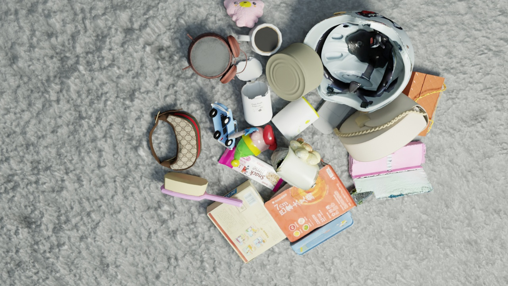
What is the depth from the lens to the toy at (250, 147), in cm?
98.3
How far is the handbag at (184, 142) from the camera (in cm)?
98.4
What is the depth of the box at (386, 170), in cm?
108.4
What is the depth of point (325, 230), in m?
1.097
